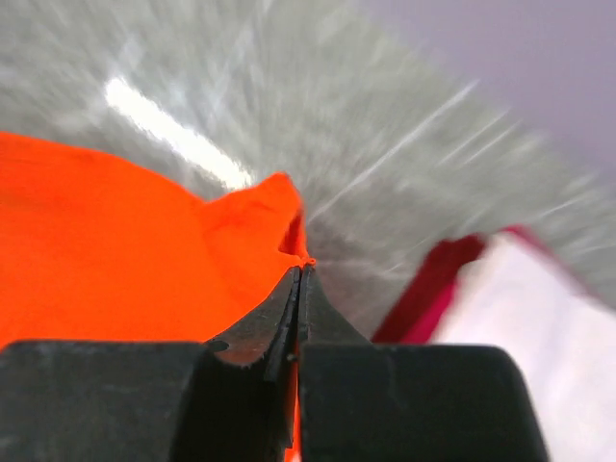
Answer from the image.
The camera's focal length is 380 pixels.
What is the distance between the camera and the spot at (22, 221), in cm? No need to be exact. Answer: 36 cm
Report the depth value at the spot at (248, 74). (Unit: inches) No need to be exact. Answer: 15 in
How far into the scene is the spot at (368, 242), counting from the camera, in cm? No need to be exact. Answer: 40 cm
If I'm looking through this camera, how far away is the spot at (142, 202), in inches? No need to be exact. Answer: 14 in
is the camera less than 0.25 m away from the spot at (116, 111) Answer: nope
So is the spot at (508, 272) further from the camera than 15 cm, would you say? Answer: yep
